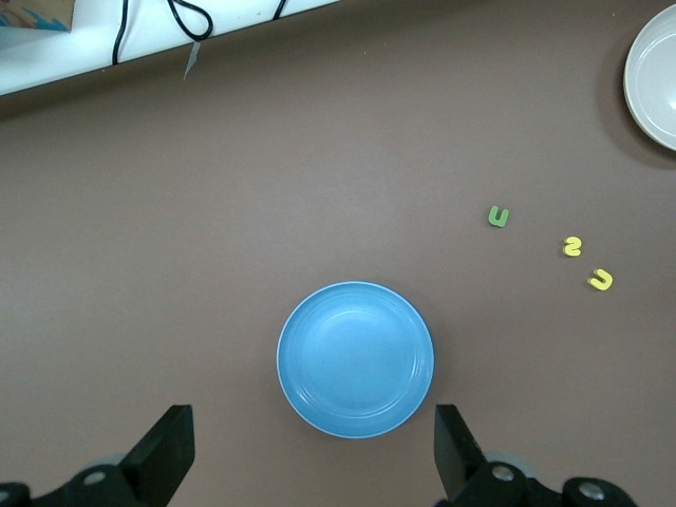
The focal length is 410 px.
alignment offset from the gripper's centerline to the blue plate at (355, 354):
0.028 m right, 0.095 m down
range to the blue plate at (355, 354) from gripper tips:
0.376 m
